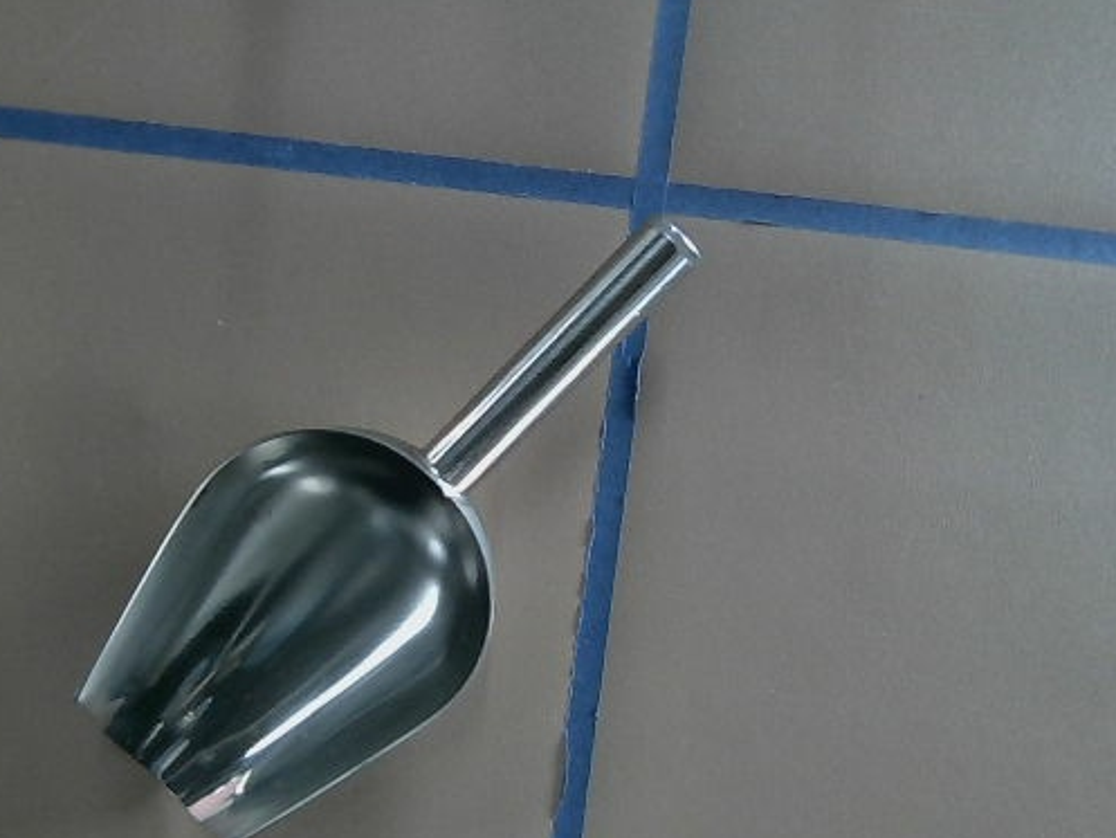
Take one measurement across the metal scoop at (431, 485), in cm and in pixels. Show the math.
Real size ≈ 23.5 cm
Opposite edges: (150, 767), (683, 233)
Size in the image = √((683 − 150)² + (767 − 233)²) = 754 px
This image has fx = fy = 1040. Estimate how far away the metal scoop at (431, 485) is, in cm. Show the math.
Distance = focal length × real size / size in the image = 1040 × 23.5 / 754 = 32.4 cm
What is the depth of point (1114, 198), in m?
0.334
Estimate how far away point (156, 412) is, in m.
0.345
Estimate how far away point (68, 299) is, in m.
0.342
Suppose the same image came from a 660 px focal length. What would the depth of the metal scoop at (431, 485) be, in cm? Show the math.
Distance = focal length × real size / size in the image = 660 × 23.5 / 754 = 20.6 cm
